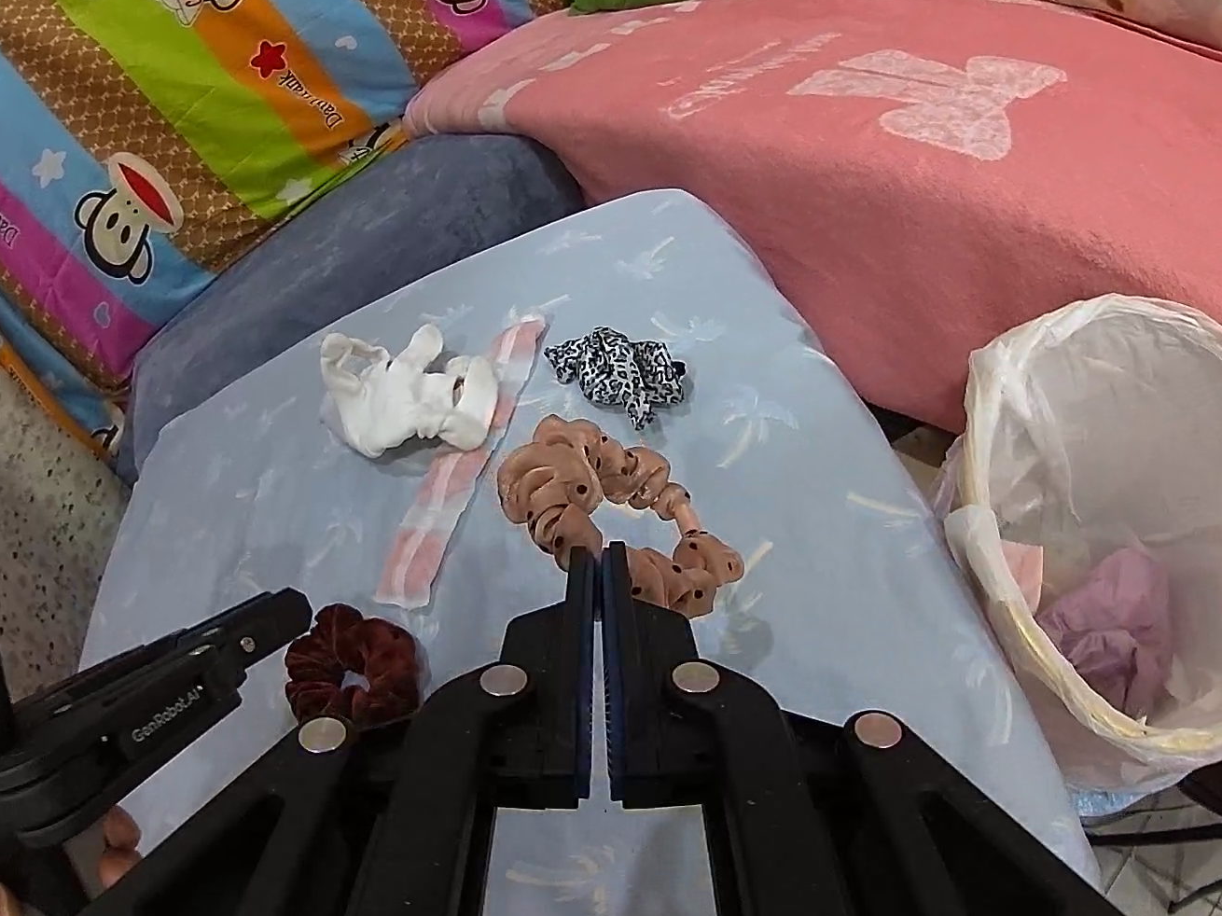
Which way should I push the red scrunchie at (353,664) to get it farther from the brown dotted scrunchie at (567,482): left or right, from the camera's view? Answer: Left
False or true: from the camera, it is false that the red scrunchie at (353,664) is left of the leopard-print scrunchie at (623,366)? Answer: False
